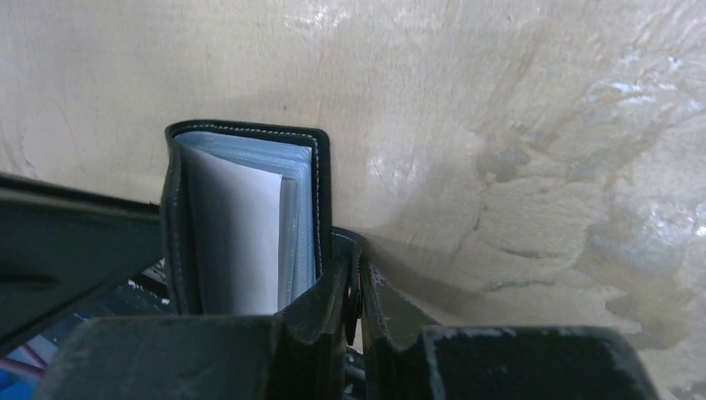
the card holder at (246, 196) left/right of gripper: left
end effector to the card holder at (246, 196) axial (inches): 1.0
